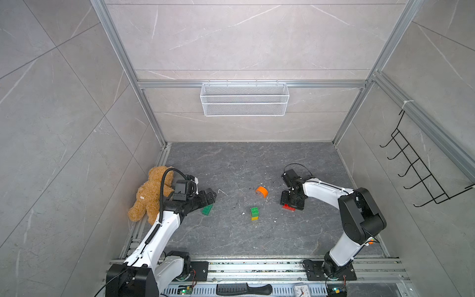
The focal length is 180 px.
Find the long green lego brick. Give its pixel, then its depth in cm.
(206, 210), 90.7 cm
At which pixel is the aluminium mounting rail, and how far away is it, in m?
(379, 270), 0.766 m
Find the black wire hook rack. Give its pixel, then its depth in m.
(437, 195), 0.594 m
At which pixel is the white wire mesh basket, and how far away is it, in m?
(215, 102), 0.956 m
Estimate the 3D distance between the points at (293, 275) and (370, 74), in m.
1.010
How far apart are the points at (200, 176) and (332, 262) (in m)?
0.753
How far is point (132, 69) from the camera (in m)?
0.877
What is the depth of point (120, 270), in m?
0.399
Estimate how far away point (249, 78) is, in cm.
92.5
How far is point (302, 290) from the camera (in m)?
0.694
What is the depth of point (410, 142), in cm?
72.8
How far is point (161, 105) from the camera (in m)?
1.053
